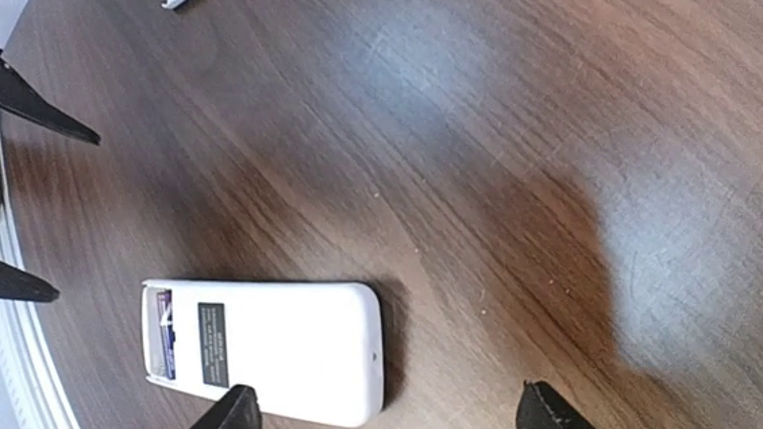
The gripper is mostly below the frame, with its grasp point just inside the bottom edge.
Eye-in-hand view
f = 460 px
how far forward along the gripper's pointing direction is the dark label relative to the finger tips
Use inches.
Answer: Around 3.0 in
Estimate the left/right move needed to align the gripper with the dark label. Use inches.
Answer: Left: 2.9 in
